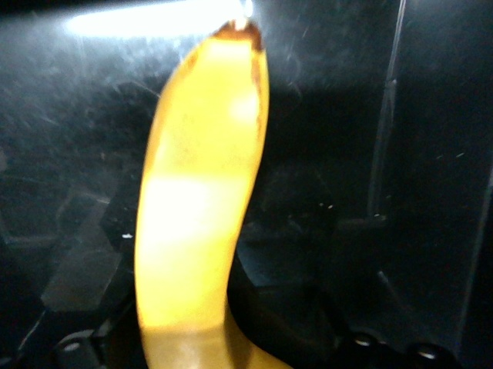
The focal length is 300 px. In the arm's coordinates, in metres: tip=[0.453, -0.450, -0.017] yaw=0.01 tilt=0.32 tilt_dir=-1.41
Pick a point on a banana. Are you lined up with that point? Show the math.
Banana: at (196, 216)
Where the gripper would land: (230, 300)
Offset right in the picture ≈ -0.008 m
Offset up in the picture ≈ 0.075 m
Picture right, in the arm's axes = (cos(yaw), sin(yaw)) = (cos(0.01), sin(0.01)) = (1.000, 0.010)
Picture up, in the arm's axes = (-sin(yaw), cos(yaw)) = (-0.010, 1.000)
Move = offset right * picture right + offset up * picture up = -0.008 * (1.000, 0.010) + 0.075 * (-0.010, 1.000) = (-0.009, 0.075) m
New position = tip + move = (0.453, -0.450) + (-0.009, 0.075) = (0.444, -0.375) m
Length of the move = sqrt((-0.009)^2 + 0.075^2) = 0.076 m
Lined up (within 0.02 m)? 0.076 >= 0.02, so no
